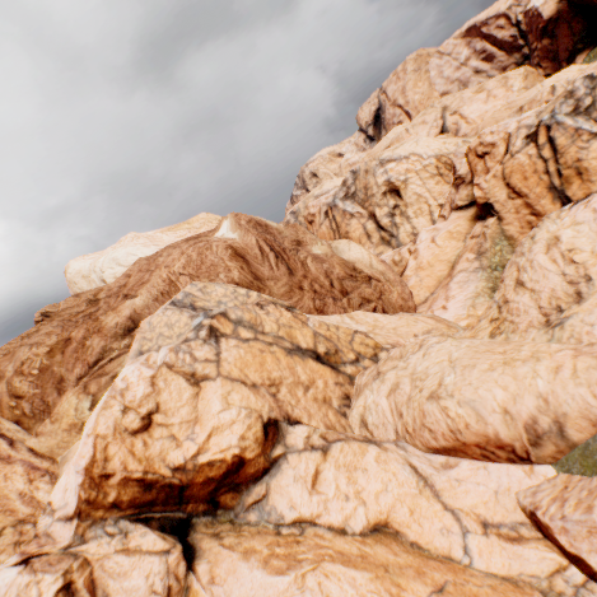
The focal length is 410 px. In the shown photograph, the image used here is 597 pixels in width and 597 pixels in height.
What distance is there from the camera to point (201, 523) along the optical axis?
9963 mm

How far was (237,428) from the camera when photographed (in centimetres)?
1019

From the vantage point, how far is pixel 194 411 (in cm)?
1072

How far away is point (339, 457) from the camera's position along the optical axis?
10.1 meters

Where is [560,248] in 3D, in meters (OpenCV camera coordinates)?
(6.73, -1.32, 10.58)

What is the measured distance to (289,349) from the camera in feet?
43.6

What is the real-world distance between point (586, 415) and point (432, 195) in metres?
37.9

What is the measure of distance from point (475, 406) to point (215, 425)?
5988 millimetres

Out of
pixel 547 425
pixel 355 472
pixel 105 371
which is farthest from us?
pixel 105 371

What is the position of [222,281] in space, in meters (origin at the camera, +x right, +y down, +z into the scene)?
(-3.37, -0.80, 17.83)

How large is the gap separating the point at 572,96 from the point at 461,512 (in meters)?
25.2

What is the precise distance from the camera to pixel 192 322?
1299 cm

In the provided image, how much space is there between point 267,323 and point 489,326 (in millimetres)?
6684

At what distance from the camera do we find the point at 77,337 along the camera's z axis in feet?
55.5

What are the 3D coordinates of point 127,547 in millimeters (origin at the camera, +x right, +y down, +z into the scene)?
(-3596, 5197, 8897)

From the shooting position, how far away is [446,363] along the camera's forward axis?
10.9m

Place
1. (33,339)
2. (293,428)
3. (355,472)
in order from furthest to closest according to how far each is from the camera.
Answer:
(33,339)
(293,428)
(355,472)

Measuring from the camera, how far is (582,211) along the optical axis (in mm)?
10794

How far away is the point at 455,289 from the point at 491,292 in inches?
86.9

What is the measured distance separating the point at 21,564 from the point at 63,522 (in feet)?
3.52

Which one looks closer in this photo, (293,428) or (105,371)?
(293,428)

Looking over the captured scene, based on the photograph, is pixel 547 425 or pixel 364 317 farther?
pixel 364 317

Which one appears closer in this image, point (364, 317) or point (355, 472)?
point (355, 472)
